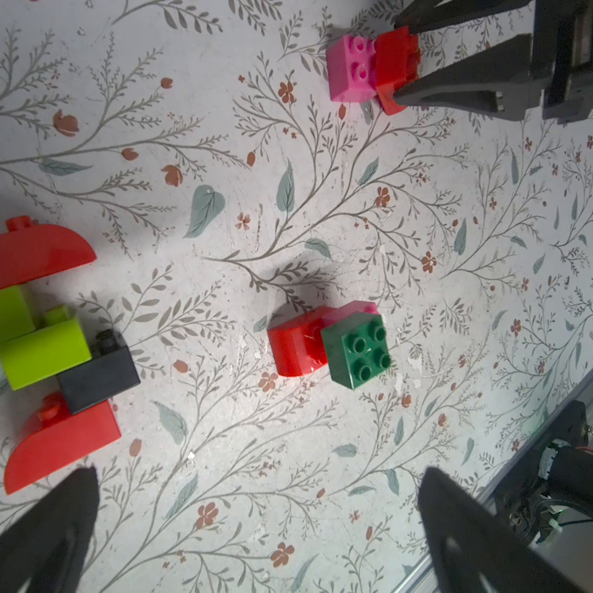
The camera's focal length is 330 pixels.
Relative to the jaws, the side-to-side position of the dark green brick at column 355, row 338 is 5.6 cm to the right.
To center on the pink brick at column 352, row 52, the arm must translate right.
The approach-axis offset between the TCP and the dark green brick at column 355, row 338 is 8.9 cm.
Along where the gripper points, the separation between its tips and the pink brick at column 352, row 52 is 20.5 cm.
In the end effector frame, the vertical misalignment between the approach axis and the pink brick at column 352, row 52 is 12.4 cm up.
